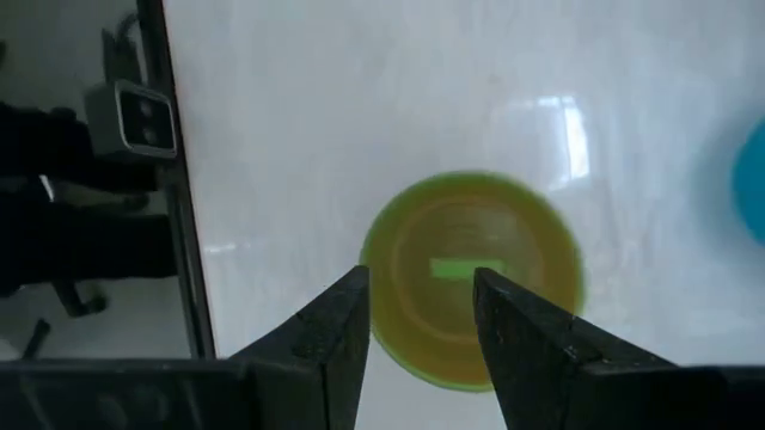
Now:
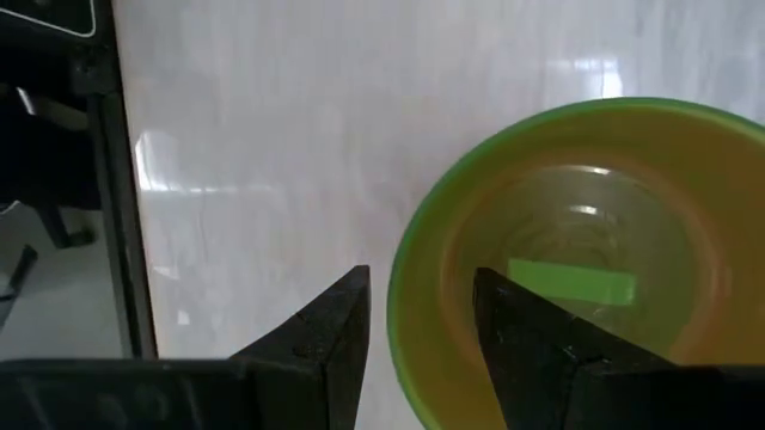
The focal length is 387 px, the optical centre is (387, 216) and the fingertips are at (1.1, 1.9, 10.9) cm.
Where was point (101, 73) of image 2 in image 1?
[175, 172]
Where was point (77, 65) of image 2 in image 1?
[160, 168]
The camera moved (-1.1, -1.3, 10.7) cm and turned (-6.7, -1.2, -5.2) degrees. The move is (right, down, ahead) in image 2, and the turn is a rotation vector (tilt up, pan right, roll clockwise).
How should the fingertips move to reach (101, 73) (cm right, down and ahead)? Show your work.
Match in image 1: (175, 172)
Lens distortion: small
Corrected for the turn = (175, 172) rotated by (6.7, 1.2, 5.2) degrees = (188, 107)
Shift in x = 188 - 101 = 87 px
Pixels from centre = 188 - 387 = -199 px
Depth = (focal length × move right - pixels from centre × move ahead) / shift = (387 × (-1.1) - (-199) × 10.7) / 87 = (-425.7 - (-2129.3)) / 87 = 1703.6 / 87 = 19.6 cm
Right of the camera ≈ -14.7 cm
Down from the camera ≈ -7.3 cm
Offset = (right, down, depth) - fingertips = (-14.7, -7.3, 19.6) - (1.1, 1.9, 10.9) = (-15.8, -9.2, 8.7) cm
Between the fingers? no
